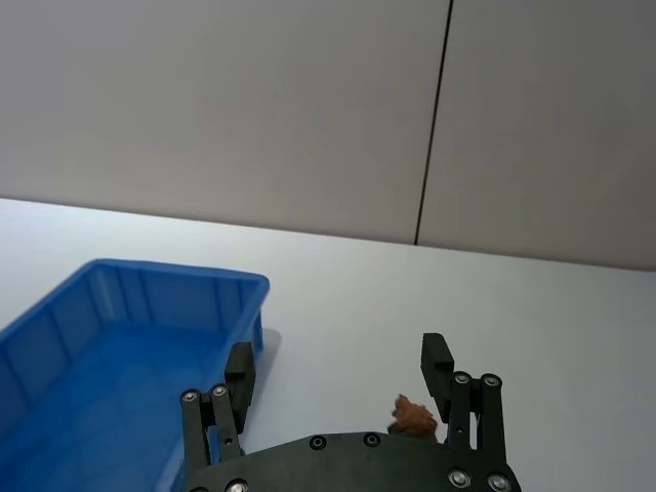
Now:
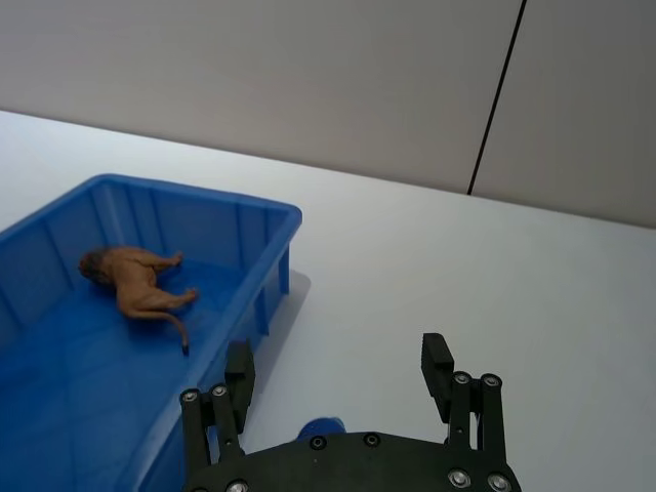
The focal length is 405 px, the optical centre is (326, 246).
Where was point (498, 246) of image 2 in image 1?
[441, 289]
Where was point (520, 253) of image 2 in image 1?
[459, 294]
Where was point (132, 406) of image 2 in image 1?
[137, 462]
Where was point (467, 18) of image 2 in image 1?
[394, 105]
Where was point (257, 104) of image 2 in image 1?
[224, 180]
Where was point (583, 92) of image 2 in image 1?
[494, 157]
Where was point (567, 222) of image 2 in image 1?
[498, 262]
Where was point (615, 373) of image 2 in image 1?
[537, 389]
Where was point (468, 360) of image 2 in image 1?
[418, 391]
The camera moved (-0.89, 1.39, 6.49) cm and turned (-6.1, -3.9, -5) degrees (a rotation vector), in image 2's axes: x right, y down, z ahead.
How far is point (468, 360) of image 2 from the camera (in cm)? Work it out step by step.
Same point in image 1: (418, 391)
Lens distortion: small
Corrected for the turn = (418, 391) rotated by (6.1, 3.9, 5) degrees = (433, 354)
Shift in x = 433 − 468 = -35 px
Pixels from centre = 433 − 326 = 107 px
Depth = (focal length × move right − pixels from centre × move ahead) ÷ shift = (405 × (-0.89) − 107 × 6.49) ÷ (-35) = (-360.45 − 694.43) ÷ (-35) = -1054.88 ÷ (-35) = 30.1 cm
